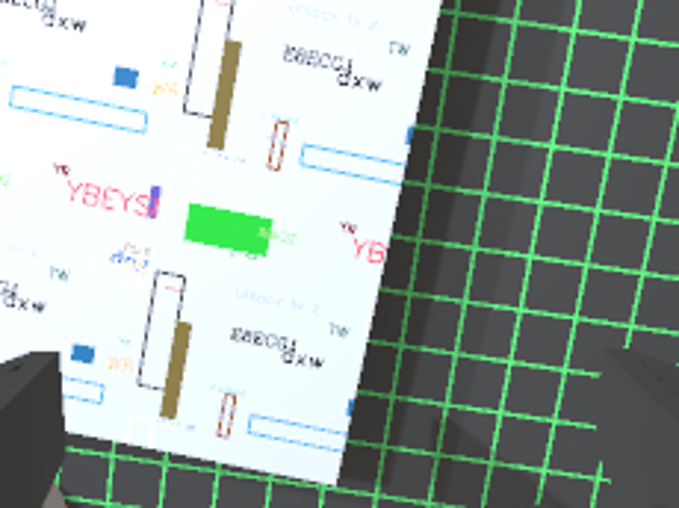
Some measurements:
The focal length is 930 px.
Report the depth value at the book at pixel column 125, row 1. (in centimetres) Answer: 20 centimetres
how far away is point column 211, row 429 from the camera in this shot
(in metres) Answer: 0.23 metres
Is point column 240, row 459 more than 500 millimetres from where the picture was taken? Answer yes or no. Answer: no
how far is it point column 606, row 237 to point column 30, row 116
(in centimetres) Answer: 14 centimetres
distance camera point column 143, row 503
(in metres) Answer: 0.26 metres
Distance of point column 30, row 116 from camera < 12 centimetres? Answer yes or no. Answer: no
